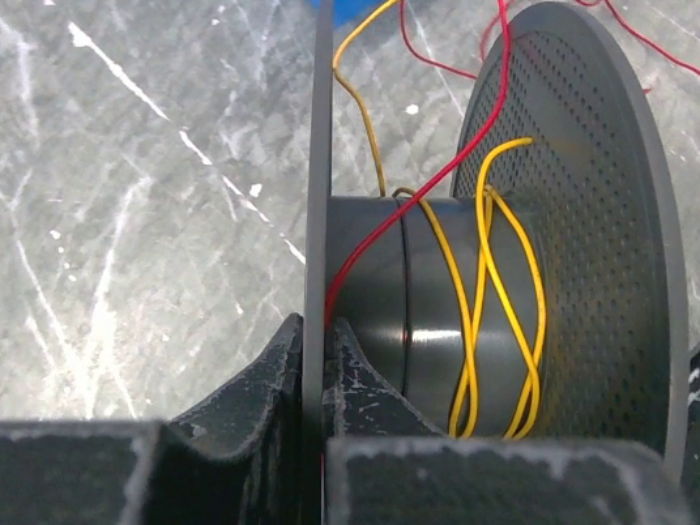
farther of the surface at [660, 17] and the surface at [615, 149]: the surface at [660, 17]
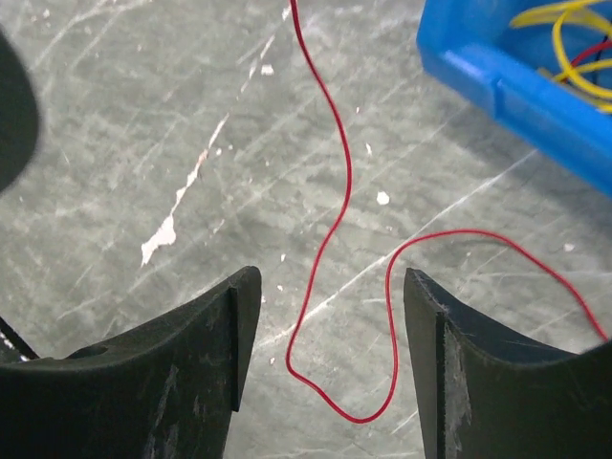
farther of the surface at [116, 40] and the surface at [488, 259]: the surface at [116, 40]
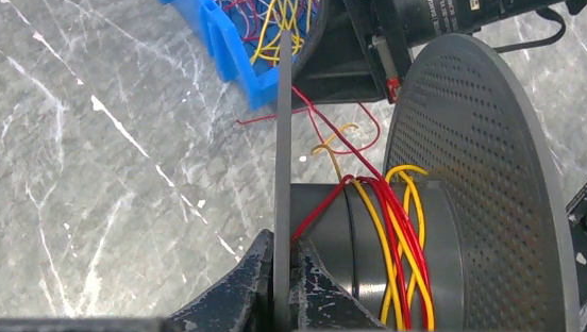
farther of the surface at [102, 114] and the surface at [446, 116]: the surface at [102, 114]
